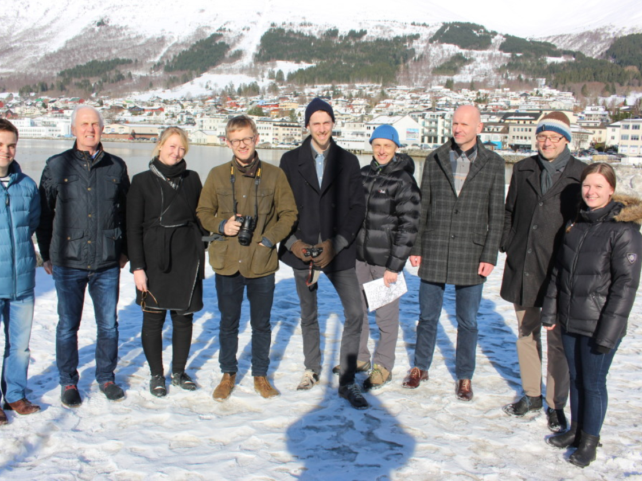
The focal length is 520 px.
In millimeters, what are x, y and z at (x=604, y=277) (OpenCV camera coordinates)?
(1246, 164, 2303)

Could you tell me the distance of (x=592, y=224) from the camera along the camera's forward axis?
2.38 m

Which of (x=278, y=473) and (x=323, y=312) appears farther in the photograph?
(x=323, y=312)

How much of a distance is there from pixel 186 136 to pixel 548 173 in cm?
198

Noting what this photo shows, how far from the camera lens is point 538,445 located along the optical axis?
2.56 metres

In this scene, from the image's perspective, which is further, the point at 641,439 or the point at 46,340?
the point at 46,340

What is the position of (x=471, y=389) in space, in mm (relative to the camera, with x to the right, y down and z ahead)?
(905, 895, 3131)

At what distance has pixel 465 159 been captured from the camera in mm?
3052

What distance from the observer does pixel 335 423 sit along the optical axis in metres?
2.73

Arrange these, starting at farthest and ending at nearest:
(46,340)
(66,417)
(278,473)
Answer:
(46,340)
(66,417)
(278,473)

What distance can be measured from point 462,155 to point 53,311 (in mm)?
3683

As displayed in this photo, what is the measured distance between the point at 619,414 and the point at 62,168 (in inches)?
130

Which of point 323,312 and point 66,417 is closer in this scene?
point 66,417

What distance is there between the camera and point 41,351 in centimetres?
359

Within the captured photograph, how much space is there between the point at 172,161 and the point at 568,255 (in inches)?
82.7

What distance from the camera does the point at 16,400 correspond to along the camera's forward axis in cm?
272

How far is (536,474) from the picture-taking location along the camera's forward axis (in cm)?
231

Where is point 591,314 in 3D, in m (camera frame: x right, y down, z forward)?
(1.20, 0.33, 2.33)

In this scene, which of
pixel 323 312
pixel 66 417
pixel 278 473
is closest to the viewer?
pixel 278 473

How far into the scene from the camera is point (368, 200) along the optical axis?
310 cm

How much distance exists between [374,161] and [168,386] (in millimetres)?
1850

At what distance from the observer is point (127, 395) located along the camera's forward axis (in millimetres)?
2988

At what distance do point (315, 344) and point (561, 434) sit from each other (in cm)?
140
